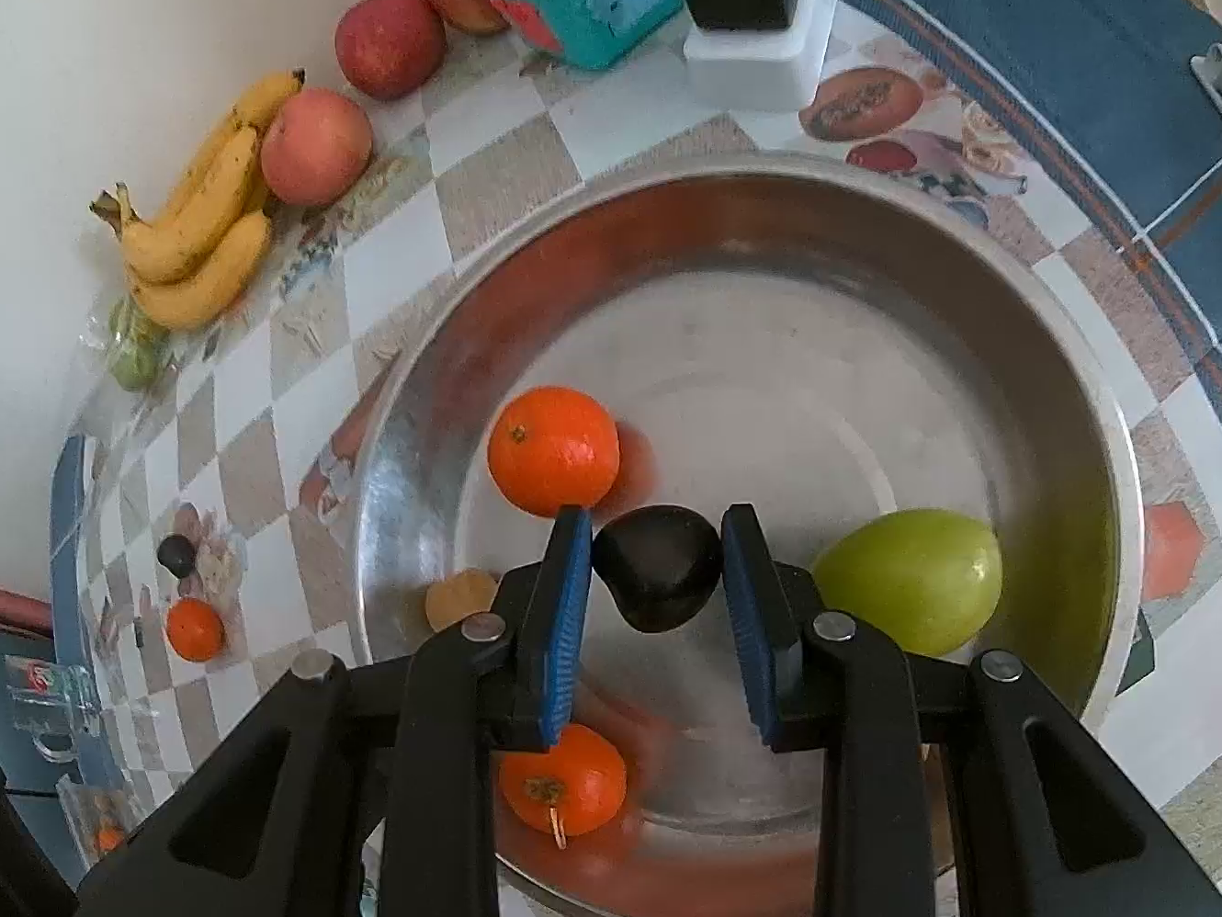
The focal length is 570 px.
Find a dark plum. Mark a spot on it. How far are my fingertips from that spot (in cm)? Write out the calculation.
Where the fingertips would meet: at (654, 533), depth ≈ 12.9 cm
Dark plum: at (658, 578), depth ≈ 11.4 cm
Ahead = object depth - fingertip depth = 11.4 - 12.9 = -1.5 cm
Right of the fingertips ≈ 0.1 cm
Down from the fingertips ≈ 0.6 cm
Total distance = √(ahead² + right² + down²) = √((-1.5)² + 0.1² + 0.6²) = 1.6 cm
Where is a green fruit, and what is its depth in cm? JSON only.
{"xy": [910, 592], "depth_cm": 11.0}
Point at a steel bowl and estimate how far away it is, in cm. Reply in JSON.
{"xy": [1103, 390], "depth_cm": 10.5}
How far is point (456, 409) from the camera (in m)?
0.192
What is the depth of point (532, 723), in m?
0.062
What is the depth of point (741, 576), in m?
0.094
